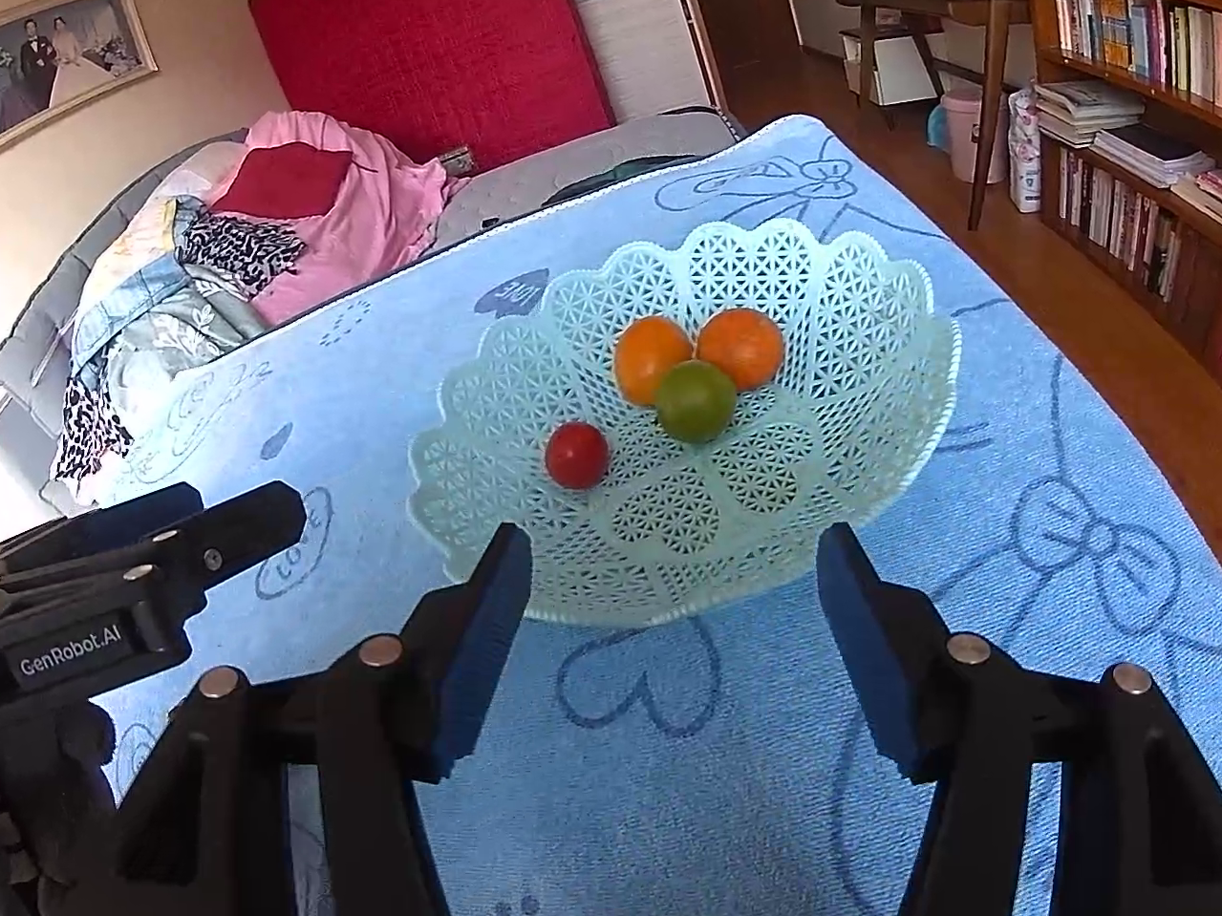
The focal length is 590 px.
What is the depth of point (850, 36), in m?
2.493
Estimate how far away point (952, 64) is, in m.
2.157
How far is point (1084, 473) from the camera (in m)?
0.187
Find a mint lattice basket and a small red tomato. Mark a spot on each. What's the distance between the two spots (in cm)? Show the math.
Mint lattice basket: pixel (683, 527), depth ≈ 22.4 cm
Small red tomato: pixel (577, 454), depth ≈ 24.5 cm
Gap across the image ≈ 5.1 cm
Depth gap = 24.5 - 22.4 = 2.1 cm
Total distance = √(gap across the image² + depth gap²) = √(5.1² + 2.1²) = 5.5 cm
